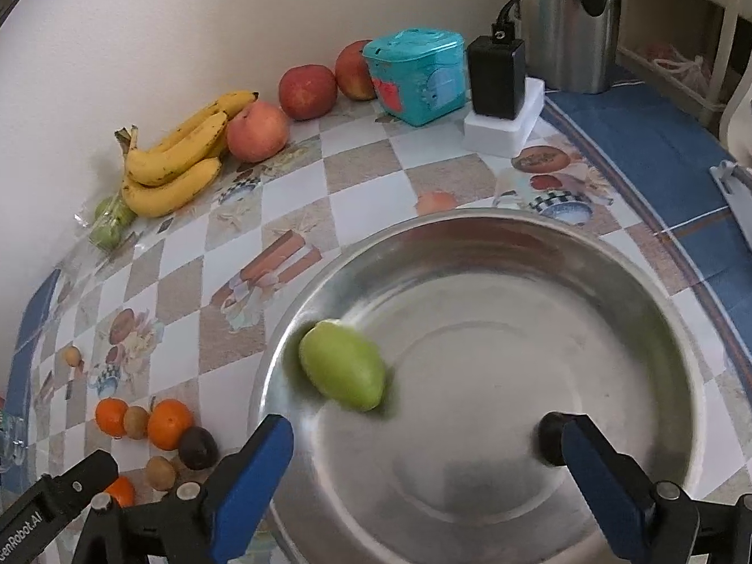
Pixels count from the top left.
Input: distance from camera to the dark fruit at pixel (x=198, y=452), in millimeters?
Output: Depth: 170 millimeters.
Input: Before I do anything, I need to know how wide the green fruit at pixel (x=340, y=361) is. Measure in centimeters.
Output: About 4.9 centimeters across.
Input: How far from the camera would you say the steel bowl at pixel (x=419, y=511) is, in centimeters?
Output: Close to 15.8 centimeters.
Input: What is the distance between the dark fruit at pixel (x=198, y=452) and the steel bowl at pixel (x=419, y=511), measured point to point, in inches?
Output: approx 5.4 inches
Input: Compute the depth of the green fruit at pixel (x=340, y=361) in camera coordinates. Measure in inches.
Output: 6.3 inches, roughly.
